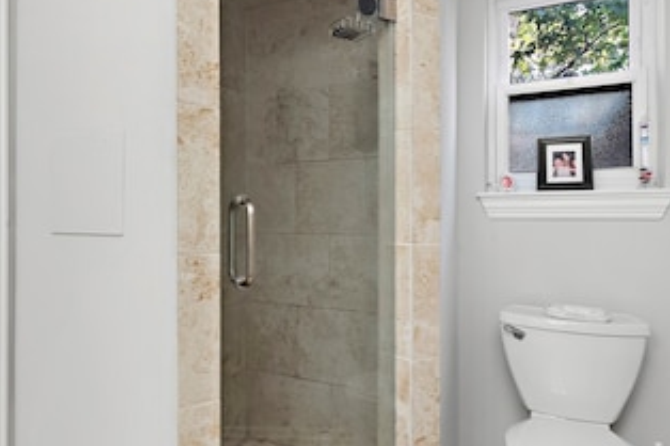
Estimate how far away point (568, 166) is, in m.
2.197
